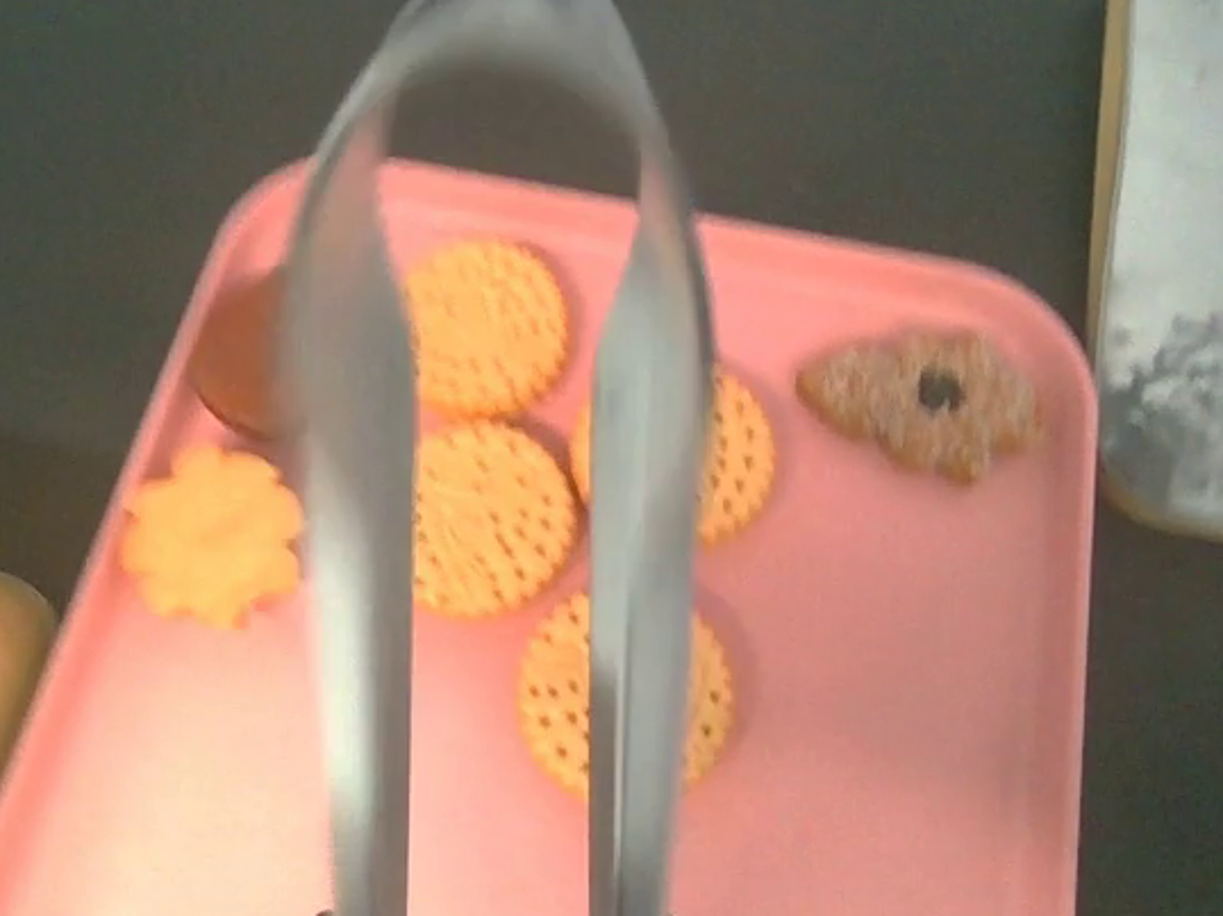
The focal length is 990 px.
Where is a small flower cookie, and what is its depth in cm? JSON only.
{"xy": [208, 558], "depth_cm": 22.8}
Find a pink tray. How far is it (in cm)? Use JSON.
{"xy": [878, 819], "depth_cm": 20.8}
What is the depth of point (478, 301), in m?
0.25
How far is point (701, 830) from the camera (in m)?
0.21
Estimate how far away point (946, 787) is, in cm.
20.9
